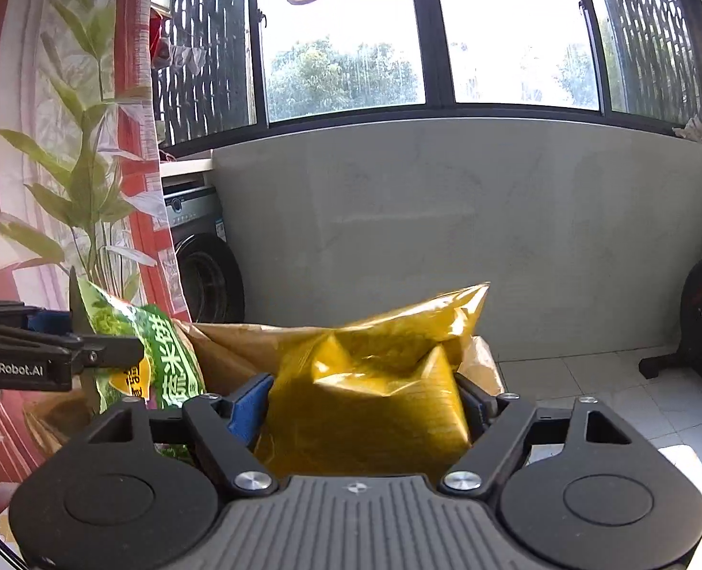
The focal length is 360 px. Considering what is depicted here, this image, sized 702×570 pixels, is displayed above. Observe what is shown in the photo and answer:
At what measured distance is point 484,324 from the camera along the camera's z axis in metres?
1.37

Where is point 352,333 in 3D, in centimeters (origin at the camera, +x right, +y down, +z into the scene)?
(0.1, 1.6, 12.0)

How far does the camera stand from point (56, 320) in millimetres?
178

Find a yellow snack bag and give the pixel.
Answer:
(374,381)

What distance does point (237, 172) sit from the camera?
1.32 metres

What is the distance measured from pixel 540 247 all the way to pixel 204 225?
1.25 meters

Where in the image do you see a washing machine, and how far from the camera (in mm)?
(201, 262), 1193 mm

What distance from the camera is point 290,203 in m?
1.33

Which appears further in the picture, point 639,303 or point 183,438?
point 639,303

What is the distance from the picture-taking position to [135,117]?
0.58 metres

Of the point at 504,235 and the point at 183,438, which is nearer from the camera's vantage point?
the point at 183,438

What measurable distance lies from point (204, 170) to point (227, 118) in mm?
341

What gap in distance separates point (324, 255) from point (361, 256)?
0.471ft

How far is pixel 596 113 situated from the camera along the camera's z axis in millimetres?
1085

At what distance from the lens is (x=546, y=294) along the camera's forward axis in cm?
127.3

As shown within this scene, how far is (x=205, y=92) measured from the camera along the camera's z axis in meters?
1.40

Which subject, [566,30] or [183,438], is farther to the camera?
[566,30]

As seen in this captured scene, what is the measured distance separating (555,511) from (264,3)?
5.755 ft

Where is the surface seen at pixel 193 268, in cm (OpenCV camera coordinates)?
(-55.1, -5.8, 116.8)
